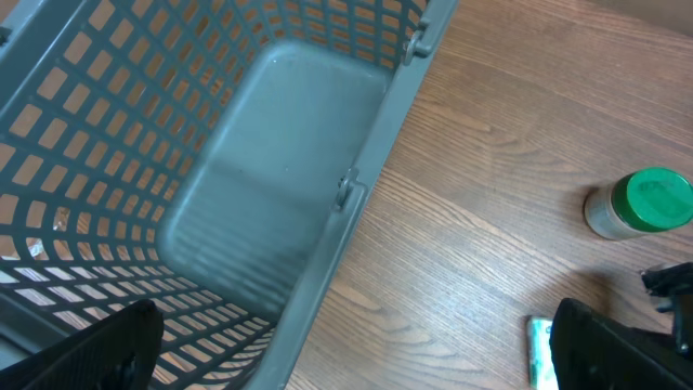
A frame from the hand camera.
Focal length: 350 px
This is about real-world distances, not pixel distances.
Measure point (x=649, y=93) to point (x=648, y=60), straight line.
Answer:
2.1 inches
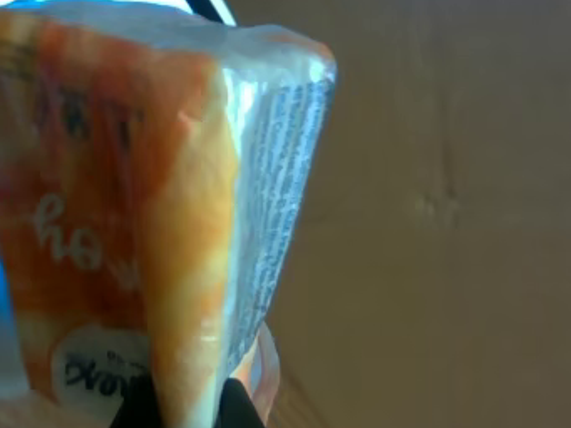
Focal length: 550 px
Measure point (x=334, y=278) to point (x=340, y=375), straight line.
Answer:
3.5 inches
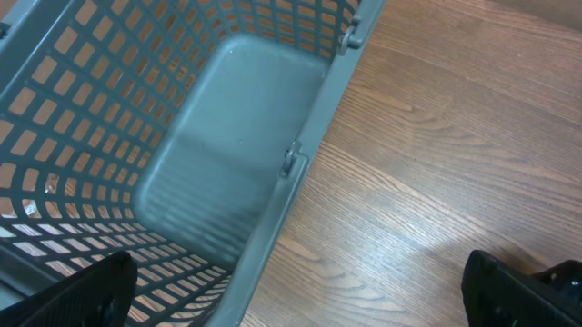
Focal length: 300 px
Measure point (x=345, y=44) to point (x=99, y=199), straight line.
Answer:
14.9 inches
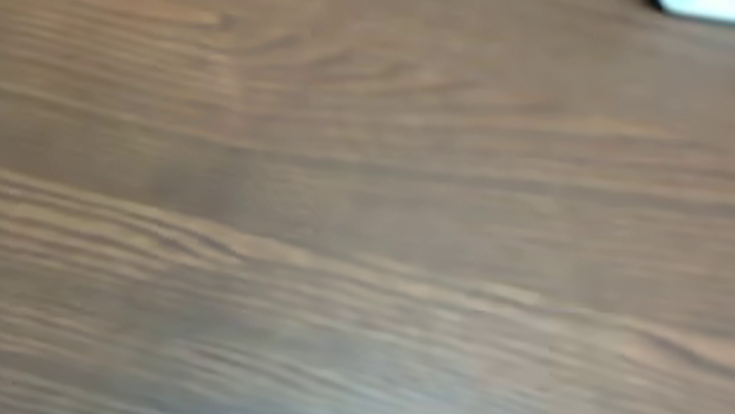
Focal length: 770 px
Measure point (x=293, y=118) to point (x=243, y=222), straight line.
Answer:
2.5 inches
